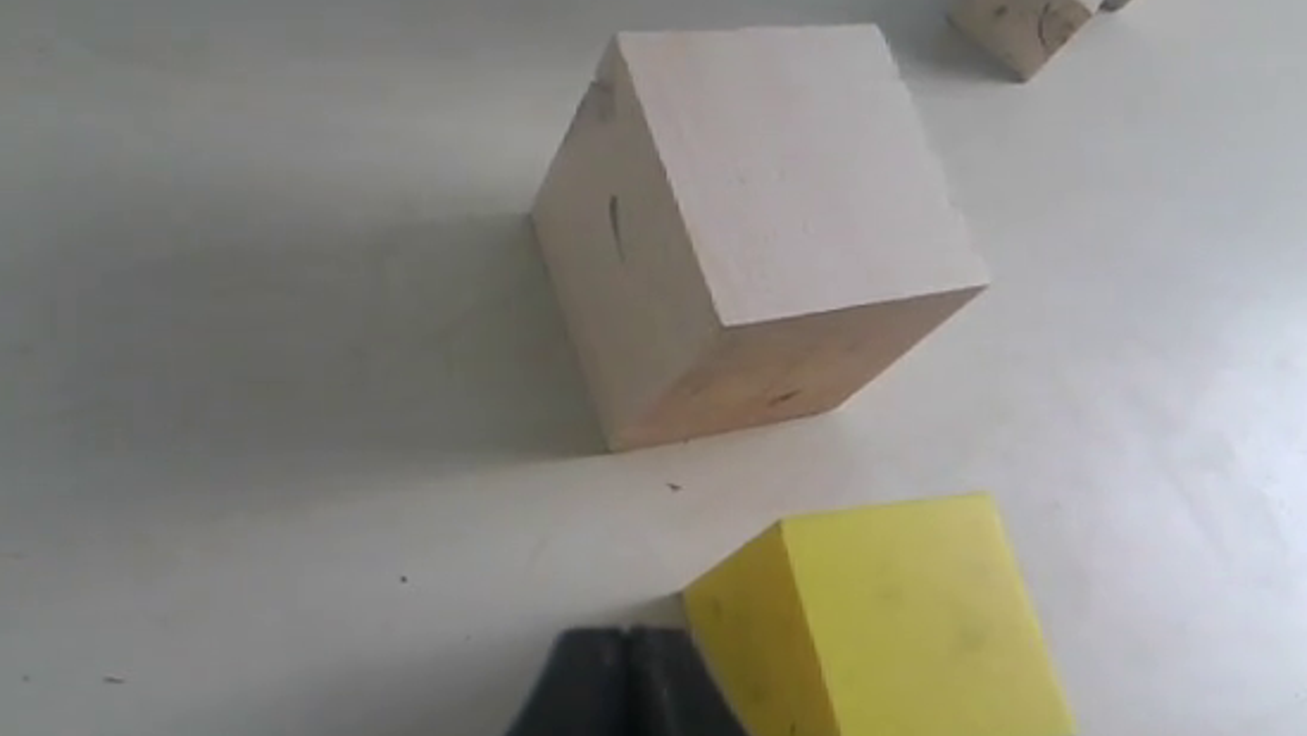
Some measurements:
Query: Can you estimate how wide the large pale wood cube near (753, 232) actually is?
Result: 0.108m
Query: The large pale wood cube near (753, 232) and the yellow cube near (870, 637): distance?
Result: 0.095m
